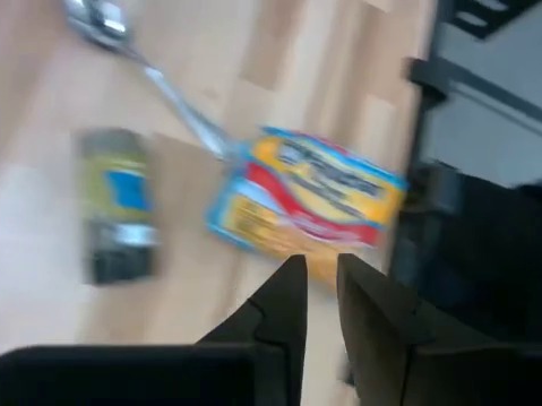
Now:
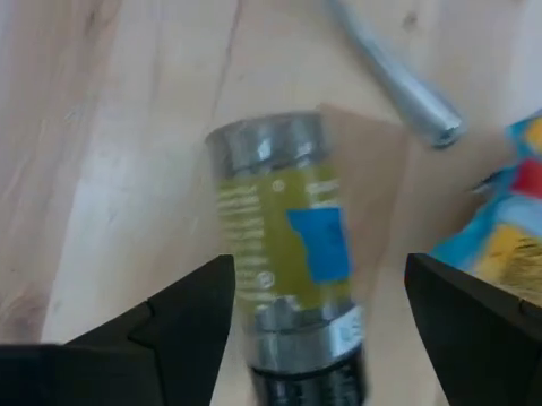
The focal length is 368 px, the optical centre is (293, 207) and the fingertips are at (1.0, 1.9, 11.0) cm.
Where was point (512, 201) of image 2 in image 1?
[241, 182]
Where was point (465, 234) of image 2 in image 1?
[218, 200]
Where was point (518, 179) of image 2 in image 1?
[245, 172]
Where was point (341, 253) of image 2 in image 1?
[139, 197]
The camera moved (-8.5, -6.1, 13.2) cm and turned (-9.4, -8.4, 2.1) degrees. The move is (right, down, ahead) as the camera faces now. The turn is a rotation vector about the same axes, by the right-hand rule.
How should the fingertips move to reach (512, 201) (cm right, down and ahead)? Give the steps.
Match in image 1: (241, 182)
Lens distortion: small
Without the rotation = (241, 182) rotated by (9.4, 8.4, -2.1) degrees = (293, 122)
Disparity in x = 293 - 512 = -219 px
Pixels from centre = 293 - 293 = 0 px
Depth = (focal length * move right - pixels from centre * move ahead) / disparity = (368 * (-8.5) - 0 * 13.2) / (-219) = (-3128 - 0) / (-219) = -3128 / (-219) = 14.3 cm
Right of the camera = (x - centre x) * depth / focal length = (512 - 293) * 14.3 / 368 = 8.5 cm
Down from the camera = (y - centre y) * depth / focal length = (201 - 207) * 14.3 / 368 = -0.2 cm
From the fingertips = (right, down, depth) - fingertips = (8.5, -0.2, 14.3) - (1.0, 1.9, 11.0) = (7.5, -2.1, 3.3) cm
Between the fingers? no
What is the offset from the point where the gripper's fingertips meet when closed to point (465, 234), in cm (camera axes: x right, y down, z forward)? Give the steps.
Match in image 1: (218, 200)
Lens distortion: small
Without the rotation = (218, 200) rotated by (9.4, 8.4, -2.1) degrees = (271, 141)
Disparity in x = 271 - 465 = -194 px
Pixels from centre = 271 - 293 = -22 px
Depth = (focal length * move right - pixels from centre * move ahead) / disparity = (368 * (-8.5) - (-22) * 13.2) / (-194) = (-3128 - (-290.4)) / (-194) = -2837.6 / (-194) = 14.6 cm
Right of the camera = (x - centre x) * depth / focal length = (465 - 293) * 14.6 / 368 = 6.8 cm
Down from the camera = (y - centre y) * depth / focal length = (234 - 207) * 14.6 / 368 = 1.1 cm
From the fingertips = (right, down, depth) - fingertips = (6.8, 1.1, 14.6) - (1.0, 1.9, 11.0) = (5.8, -0.8, 3.6) cm
Between the fingers? no
